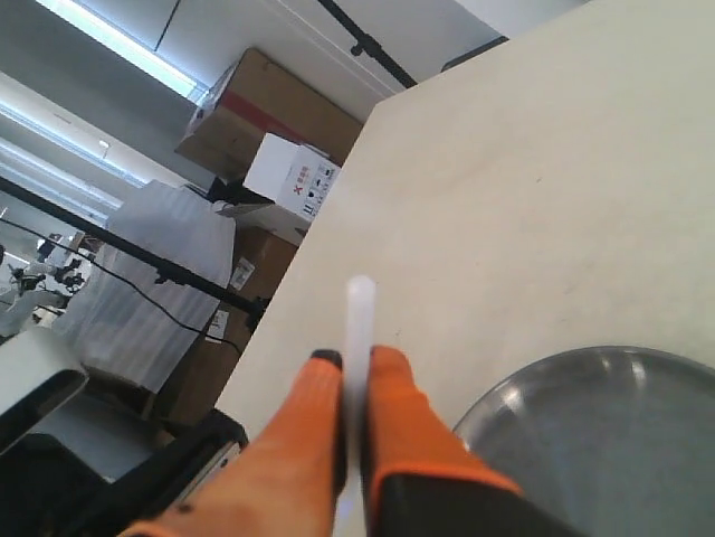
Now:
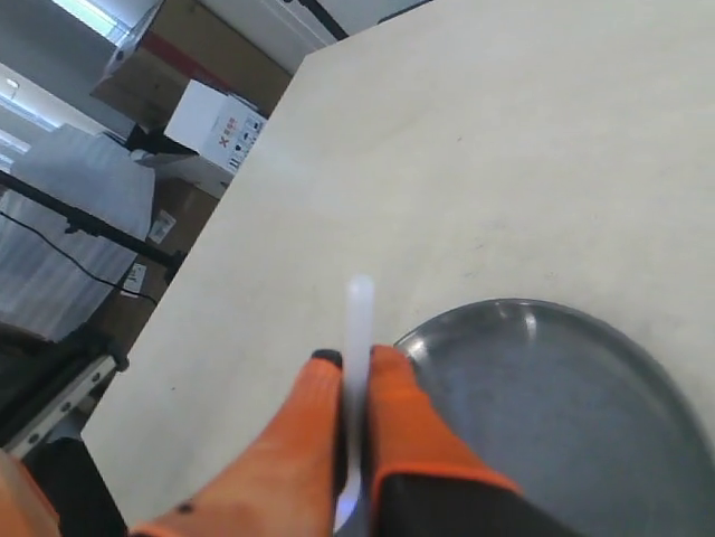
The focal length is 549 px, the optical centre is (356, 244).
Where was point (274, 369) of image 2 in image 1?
hidden
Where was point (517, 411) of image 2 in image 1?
[628, 467]
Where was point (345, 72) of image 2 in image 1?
[417, 118]
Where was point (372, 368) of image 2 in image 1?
on the gripper
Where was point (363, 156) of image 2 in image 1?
[440, 200]
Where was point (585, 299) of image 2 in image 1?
[696, 346]
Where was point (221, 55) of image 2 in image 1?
[293, 107]
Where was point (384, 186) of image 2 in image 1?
[464, 229]
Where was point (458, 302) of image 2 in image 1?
[552, 349]
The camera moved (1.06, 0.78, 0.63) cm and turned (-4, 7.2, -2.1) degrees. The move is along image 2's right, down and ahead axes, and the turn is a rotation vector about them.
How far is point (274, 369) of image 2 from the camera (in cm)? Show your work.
In image 1: hidden, so can't triangulate
Depth ≈ 52.5 cm
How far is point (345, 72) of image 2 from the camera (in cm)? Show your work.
In image 1: (417, 118)
Lens distortion: small
Corrected for the turn = (417, 118) rotated by (4, -7.2, 2.1) degrees = (354, 79)
Shift in x = 354 − 345 = 9 px, too small to triangulate
Depth ≈ 80.6 cm
